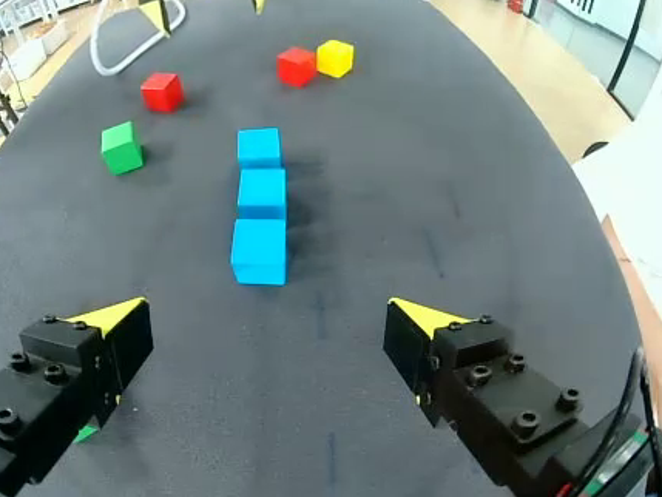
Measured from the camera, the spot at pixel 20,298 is 6.4 inches away.
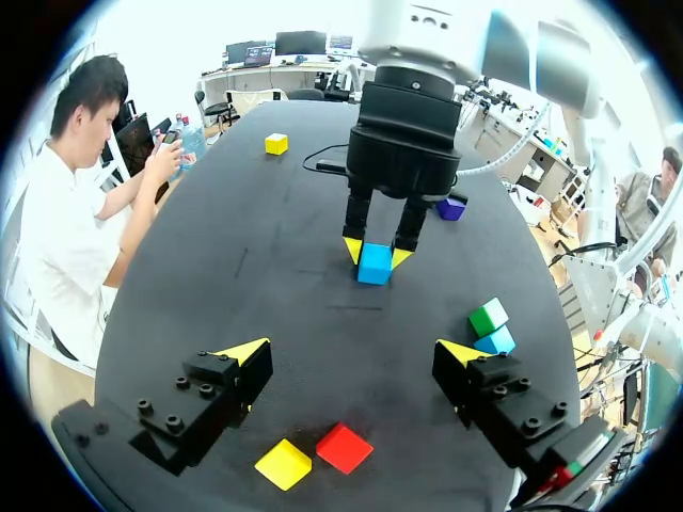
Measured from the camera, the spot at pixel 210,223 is 10.0 inches away.
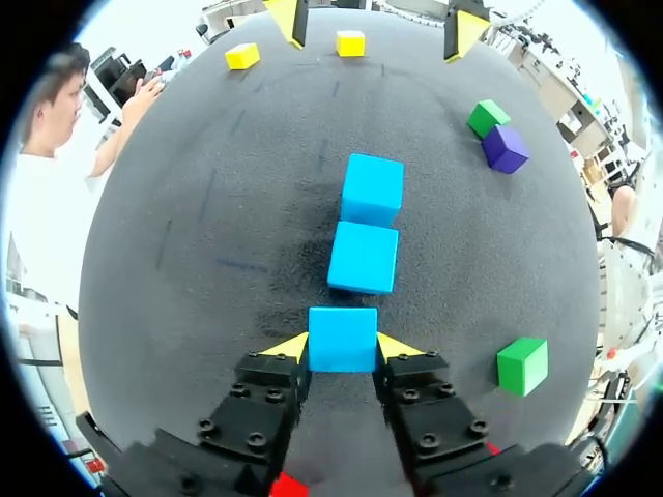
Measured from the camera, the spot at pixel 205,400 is 4.1 inches away.
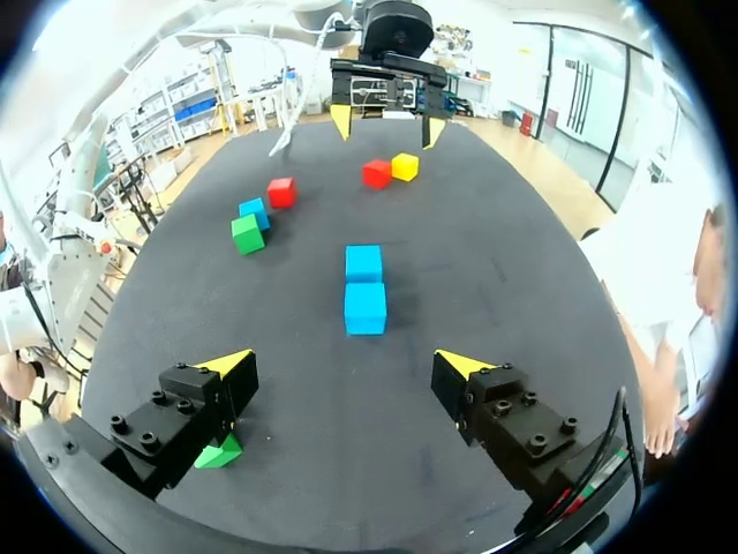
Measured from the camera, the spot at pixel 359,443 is 5.3 inches away.
